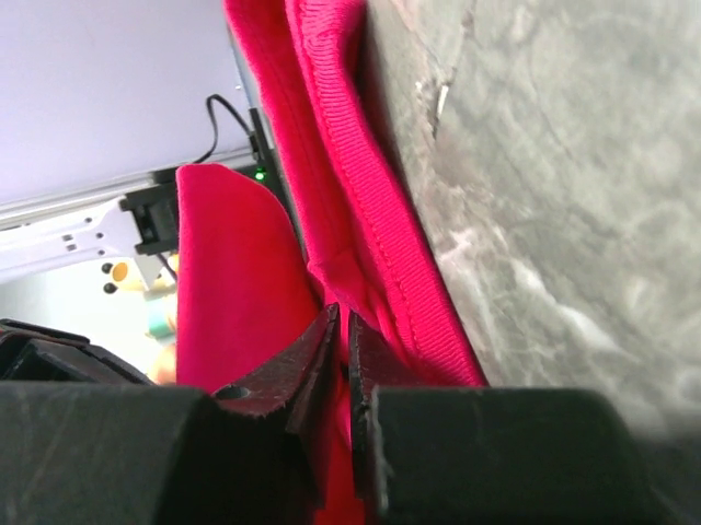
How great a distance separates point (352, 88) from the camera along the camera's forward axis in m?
0.097

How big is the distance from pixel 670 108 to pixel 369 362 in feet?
0.235

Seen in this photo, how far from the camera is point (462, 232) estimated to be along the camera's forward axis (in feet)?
0.247

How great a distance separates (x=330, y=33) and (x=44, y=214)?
0.839m

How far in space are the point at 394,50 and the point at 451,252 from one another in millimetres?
40

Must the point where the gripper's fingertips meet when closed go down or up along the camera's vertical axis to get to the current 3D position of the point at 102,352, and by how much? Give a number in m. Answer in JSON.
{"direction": "down", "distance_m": 0.023}

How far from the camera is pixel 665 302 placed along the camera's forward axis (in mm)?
39

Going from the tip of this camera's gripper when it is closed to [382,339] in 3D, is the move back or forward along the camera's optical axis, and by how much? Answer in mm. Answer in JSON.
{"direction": "back", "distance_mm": 40}

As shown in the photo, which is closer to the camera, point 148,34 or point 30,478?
point 30,478

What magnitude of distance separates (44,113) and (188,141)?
0.211m

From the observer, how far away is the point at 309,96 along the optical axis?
10.7cm

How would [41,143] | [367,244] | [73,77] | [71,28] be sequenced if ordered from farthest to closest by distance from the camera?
[41,143]
[73,77]
[71,28]
[367,244]

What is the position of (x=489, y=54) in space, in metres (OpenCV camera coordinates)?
(0.016, -0.026, 0.054)

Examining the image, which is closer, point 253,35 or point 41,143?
point 253,35

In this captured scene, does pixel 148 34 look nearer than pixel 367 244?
No

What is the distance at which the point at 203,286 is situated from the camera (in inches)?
6.59

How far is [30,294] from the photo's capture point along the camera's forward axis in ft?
7.110

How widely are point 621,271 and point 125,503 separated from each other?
0.159 feet

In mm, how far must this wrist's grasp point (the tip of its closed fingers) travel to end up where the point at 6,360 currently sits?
125

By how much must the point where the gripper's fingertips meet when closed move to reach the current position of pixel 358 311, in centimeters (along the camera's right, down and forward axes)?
(0.5, -0.4, -3.0)

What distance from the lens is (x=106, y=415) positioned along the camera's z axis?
0.033 meters

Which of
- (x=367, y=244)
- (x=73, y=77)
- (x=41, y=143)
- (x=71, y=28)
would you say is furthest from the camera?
(x=41, y=143)

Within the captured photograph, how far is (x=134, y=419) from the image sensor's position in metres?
0.033

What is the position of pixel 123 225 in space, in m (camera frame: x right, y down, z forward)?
(-0.241, -0.035, 0.436)

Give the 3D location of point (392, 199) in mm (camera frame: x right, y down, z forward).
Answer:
(7, -13, 96)

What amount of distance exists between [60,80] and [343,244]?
689mm

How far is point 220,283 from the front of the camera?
169 millimetres
